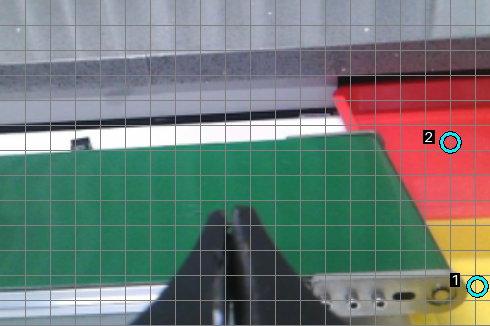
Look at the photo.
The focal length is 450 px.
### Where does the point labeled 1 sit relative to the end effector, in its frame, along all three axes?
Right by 16.6 cm; down by 14.4 cm; forward by 15.3 cm

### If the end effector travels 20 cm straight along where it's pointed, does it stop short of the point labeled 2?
Yep

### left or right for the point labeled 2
Right

